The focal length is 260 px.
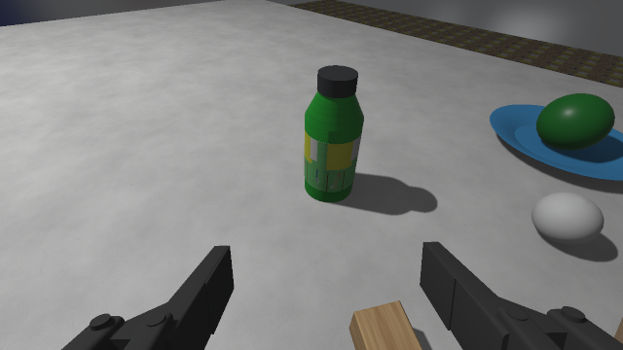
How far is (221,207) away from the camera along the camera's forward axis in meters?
0.25

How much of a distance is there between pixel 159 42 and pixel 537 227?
0.76 m

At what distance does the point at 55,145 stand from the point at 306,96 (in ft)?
1.07

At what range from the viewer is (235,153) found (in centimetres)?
30.9

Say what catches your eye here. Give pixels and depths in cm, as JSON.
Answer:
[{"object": "ball", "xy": [568, 218], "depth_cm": 20.1}, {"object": "block", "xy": [384, 329], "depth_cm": 14.6}, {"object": "plate", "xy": [585, 160], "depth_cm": 30.4}, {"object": "bottle", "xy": [332, 134], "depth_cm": 20.2}]

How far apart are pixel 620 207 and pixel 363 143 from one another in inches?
10.08

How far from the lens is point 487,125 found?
36.5cm

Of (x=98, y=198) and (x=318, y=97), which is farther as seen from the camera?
(x=98, y=198)

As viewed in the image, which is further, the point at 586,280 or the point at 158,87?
the point at 158,87

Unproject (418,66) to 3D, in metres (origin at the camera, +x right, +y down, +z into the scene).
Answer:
(0.214, -0.218, 0.530)

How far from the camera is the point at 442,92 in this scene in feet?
1.45

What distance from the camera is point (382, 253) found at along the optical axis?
0.21 metres

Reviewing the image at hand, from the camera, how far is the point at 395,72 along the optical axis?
1.656ft

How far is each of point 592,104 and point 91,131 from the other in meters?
0.58

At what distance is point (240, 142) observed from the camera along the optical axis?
0.33m

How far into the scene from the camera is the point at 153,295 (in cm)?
18.6

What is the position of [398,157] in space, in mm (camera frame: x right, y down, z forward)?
(101, -20, 308)

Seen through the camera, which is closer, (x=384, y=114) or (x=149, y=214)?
(x=149, y=214)
